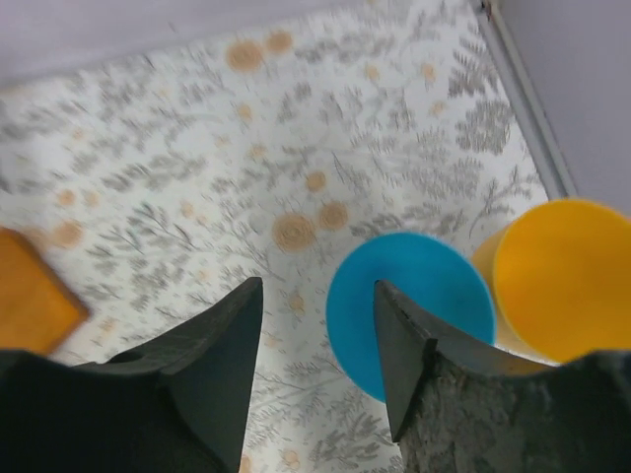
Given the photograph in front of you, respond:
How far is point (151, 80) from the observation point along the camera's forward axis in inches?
16.13

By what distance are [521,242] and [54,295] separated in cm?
37.5

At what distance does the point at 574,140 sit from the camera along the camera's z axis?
1.262 feet

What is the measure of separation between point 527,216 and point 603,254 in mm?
46

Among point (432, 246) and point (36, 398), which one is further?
point (432, 246)

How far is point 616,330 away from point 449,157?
229mm

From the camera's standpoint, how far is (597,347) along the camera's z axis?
0.631 ft

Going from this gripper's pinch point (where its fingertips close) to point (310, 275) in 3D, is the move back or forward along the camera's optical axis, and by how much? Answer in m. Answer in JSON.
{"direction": "forward", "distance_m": 0.211}

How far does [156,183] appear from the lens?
1.260ft

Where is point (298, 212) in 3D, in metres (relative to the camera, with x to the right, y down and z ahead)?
(-0.020, -0.028, 0.373)

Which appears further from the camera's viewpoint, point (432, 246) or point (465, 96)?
point (465, 96)

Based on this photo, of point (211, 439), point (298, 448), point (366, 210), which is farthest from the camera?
point (366, 210)

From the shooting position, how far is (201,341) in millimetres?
87

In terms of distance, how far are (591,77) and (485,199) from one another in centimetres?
14.4

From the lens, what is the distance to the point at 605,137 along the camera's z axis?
350 mm

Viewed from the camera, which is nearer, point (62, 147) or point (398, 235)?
point (398, 235)

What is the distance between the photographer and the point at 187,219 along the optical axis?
0.375m

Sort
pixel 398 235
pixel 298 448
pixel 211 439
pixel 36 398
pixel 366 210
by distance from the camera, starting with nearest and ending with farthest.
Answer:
pixel 36 398, pixel 211 439, pixel 398 235, pixel 298 448, pixel 366 210

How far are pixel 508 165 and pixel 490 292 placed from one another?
0.761 ft

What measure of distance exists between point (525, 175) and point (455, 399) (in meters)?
0.371

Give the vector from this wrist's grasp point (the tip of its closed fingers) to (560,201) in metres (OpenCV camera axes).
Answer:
(0.123, -0.039, 0.045)

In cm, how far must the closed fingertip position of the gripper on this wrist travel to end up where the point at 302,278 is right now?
21.1

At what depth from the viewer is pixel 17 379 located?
3.5cm

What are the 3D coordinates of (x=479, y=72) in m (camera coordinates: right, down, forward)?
(0.168, -0.176, 0.399)

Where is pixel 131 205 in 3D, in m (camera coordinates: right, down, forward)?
(-0.186, -0.035, 0.380)

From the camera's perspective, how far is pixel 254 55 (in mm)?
412

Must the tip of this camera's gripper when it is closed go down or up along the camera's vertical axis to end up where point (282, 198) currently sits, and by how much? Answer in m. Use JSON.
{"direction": "up", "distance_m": 0.060}
